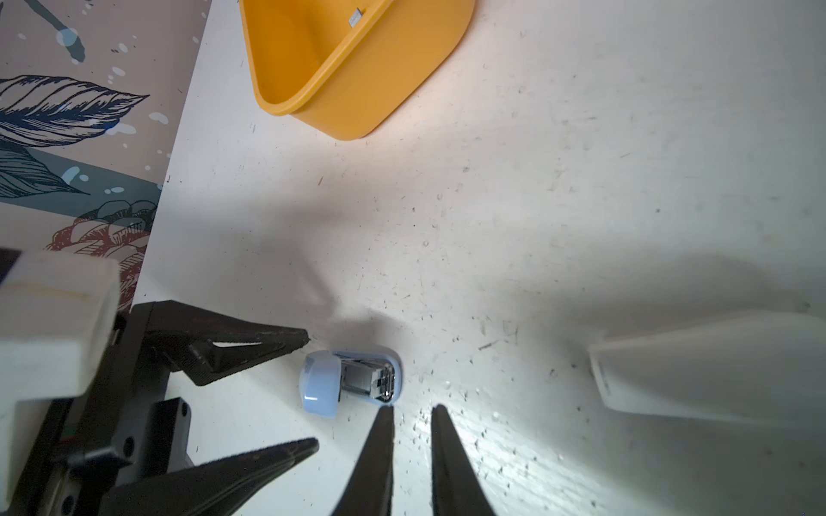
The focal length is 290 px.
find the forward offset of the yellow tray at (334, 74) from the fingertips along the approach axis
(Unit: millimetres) 128 millimetres
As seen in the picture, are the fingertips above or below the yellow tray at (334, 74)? Below
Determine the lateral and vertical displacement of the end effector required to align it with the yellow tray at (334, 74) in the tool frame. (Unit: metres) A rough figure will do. Left by 0.04 metres and up by 0.10 metres
